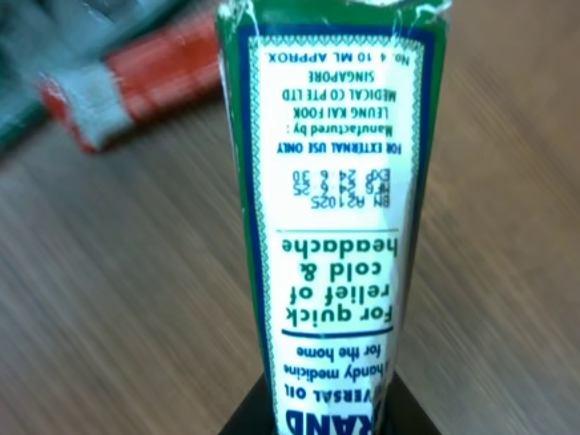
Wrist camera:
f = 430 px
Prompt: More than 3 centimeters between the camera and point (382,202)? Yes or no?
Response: yes

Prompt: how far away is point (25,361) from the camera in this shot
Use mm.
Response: 210 millimeters

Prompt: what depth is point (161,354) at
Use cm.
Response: 19.8 centimeters

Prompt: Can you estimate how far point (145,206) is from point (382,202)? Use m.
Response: 0.157 meters

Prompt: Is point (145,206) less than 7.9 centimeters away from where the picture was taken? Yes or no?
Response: no

